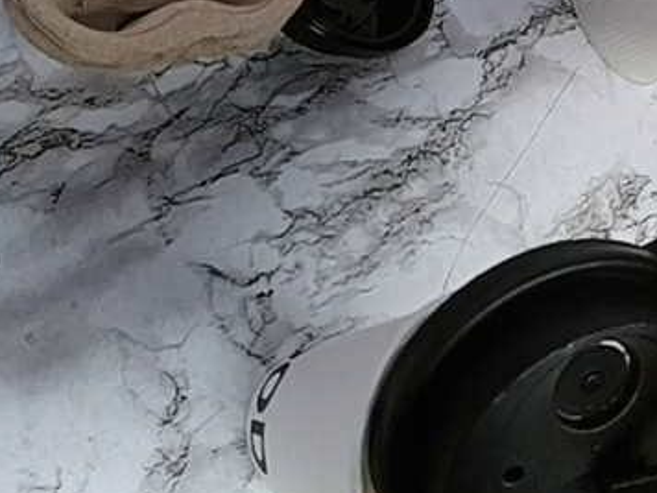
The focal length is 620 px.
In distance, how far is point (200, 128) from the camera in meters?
0.23

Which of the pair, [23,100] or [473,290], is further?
[23,100]

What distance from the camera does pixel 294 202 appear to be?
24.6 cm

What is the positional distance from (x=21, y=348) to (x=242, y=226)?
93 mm

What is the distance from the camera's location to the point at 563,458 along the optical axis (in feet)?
0.37

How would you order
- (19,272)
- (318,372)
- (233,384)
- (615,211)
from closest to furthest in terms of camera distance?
(318,372) → (19,272) → (233,384) → (615,211)

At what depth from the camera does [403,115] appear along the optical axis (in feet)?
0.91

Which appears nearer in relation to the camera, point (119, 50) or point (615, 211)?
point (119, 50)

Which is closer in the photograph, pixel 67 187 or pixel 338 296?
pixel 67 187

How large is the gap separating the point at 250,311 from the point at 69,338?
6.7 centimetres

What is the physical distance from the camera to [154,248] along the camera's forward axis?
0.22 metres

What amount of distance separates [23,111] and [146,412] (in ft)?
0.38

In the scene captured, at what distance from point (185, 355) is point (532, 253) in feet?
0.46

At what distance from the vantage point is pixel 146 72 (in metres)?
0.23

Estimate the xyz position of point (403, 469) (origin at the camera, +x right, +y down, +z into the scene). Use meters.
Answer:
(0.014, 0.044, 0.116)

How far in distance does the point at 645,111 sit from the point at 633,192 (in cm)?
6.6

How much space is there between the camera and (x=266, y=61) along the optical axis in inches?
9.86

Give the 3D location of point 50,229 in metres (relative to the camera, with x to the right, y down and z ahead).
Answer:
(-0.096, -0.006, 0.202)

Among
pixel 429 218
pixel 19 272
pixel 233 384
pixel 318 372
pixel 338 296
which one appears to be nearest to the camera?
pixel 318 372

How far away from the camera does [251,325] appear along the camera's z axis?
0.754 ft

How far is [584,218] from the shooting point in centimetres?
32.2

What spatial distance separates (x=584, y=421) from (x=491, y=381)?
24 mm

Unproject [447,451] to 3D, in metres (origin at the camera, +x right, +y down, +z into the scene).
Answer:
(0.021, 0.037, 0.107)
